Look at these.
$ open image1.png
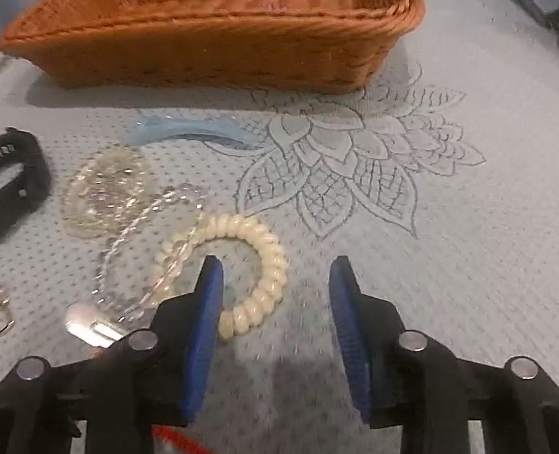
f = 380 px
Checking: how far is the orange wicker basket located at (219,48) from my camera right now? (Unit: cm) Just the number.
18.4
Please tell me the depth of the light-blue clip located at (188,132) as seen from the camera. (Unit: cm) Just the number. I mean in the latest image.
19.9
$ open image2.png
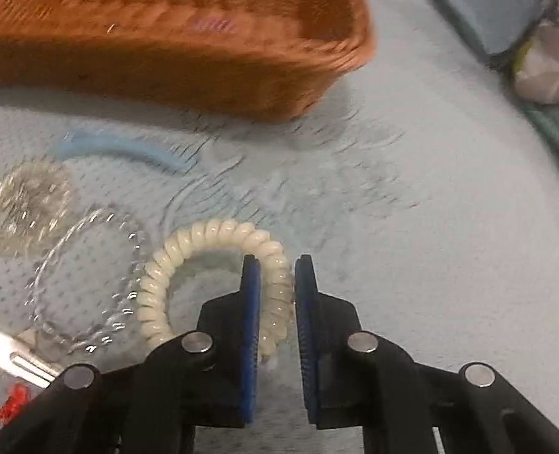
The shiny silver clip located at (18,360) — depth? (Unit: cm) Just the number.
10.7
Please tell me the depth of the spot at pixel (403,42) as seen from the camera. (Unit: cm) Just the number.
34.3
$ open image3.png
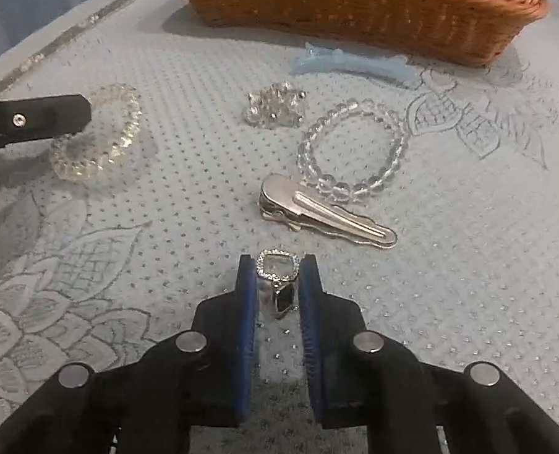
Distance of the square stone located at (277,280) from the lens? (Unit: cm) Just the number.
13.1
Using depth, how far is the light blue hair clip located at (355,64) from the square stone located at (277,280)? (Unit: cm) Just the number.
14.9
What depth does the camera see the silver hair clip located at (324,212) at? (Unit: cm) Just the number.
14.5
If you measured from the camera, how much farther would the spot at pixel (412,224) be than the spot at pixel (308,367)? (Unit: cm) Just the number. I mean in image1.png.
3.2
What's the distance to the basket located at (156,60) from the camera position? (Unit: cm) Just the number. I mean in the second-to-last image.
16.6
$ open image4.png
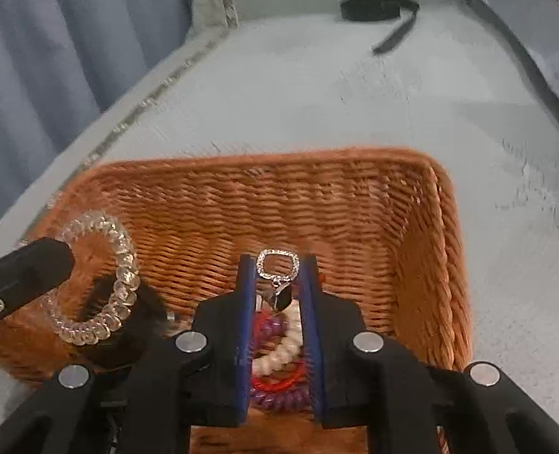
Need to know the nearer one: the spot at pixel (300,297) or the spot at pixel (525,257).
spot at pixel (300,297)
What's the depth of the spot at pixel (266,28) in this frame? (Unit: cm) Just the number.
81.8
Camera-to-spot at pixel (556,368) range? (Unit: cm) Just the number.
17.6
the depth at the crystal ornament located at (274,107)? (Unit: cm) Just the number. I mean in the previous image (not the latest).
20.1
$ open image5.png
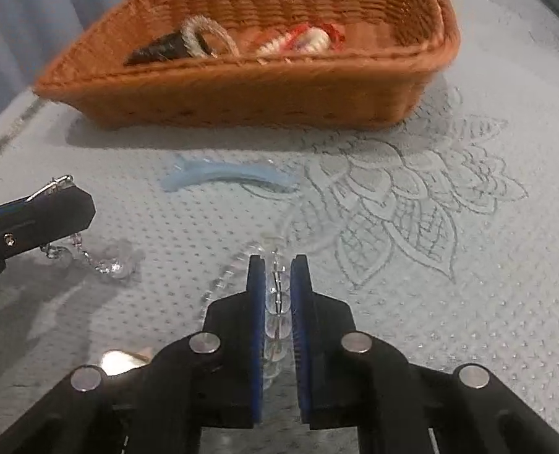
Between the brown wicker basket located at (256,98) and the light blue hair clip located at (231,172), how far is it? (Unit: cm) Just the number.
4.4
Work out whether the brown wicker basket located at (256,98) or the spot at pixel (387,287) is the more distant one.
brown wicker basket located at (256,98)
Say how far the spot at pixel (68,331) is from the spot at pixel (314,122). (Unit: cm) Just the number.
18.1
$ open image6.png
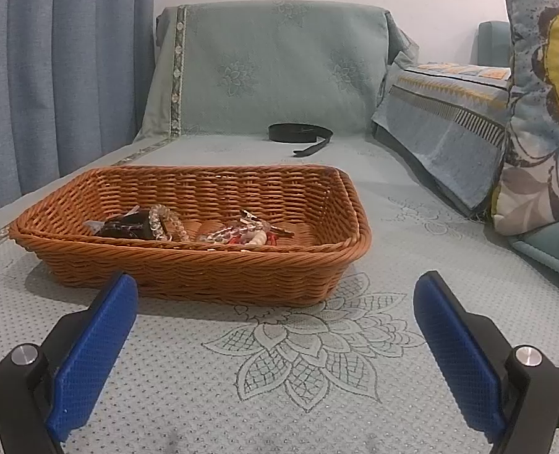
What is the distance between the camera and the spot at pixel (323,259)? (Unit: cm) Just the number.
23.7
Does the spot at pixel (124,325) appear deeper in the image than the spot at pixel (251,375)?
No
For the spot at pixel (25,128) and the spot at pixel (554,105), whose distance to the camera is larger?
spot at pixel (25,128)
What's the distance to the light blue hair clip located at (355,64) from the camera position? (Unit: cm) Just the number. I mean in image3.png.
21.2
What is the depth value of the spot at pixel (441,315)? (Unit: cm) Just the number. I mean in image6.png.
9.3
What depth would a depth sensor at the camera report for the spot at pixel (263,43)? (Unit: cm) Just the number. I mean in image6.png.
111.0
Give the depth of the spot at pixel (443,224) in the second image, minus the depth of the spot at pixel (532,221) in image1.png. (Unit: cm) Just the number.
3.4
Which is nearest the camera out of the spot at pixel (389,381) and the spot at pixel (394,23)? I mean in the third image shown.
spot at pixel (389,381)
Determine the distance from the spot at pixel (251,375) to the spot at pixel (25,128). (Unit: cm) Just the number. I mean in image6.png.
76.5
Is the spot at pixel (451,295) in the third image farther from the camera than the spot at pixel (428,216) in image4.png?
No
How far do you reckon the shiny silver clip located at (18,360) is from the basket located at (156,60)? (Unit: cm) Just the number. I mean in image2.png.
14.7
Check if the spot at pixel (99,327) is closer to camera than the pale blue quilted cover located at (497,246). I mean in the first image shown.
Yes
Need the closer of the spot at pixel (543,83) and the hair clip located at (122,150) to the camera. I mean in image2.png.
hair clip located at (122,150)
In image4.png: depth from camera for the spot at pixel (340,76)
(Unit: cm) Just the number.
50.6
